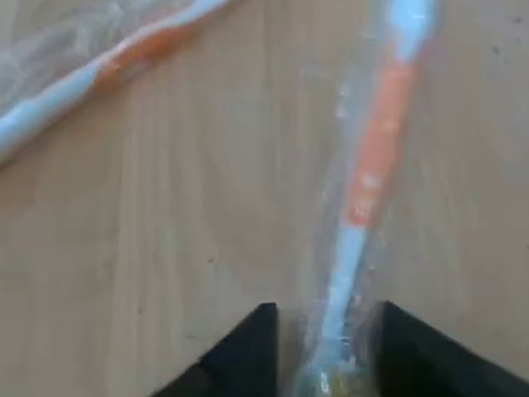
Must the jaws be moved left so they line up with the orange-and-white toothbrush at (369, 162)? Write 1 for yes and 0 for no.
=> 0
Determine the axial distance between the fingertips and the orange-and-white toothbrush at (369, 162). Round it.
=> About 3 cm along the axis.
